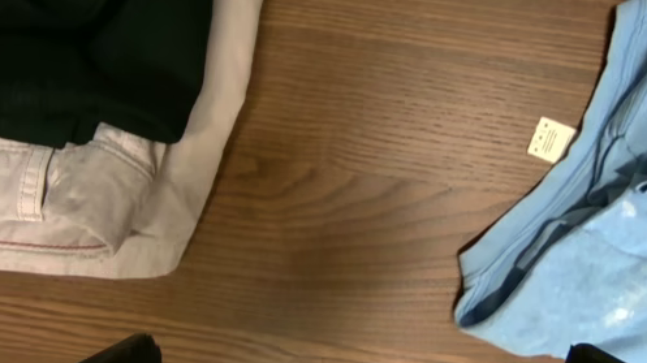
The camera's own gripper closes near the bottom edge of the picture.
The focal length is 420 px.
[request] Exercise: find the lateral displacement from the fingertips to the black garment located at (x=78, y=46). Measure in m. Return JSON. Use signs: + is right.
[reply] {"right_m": -0.113}
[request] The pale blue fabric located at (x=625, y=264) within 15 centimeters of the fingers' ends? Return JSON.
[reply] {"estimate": false}
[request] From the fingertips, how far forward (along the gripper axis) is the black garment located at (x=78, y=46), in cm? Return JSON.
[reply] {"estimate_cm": 10.7}
